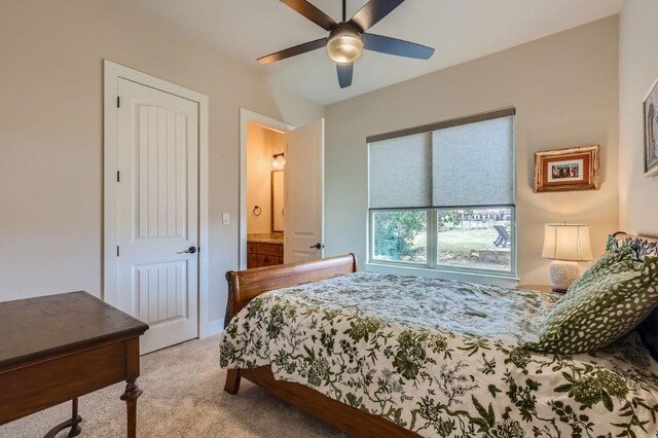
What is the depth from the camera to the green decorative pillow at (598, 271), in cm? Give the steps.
Edge pixels: (566, 291), (642, 262)
Physical size across the view ~ 36.9 cm
Size in the image = sqrt((642 - 566)**2 + (291 - 262)**2) = 81 px
Focal length ~ 320 px
Depth = focal length * physical size / size in the image = 320 * 36.9 / 81 = 145.8 cm
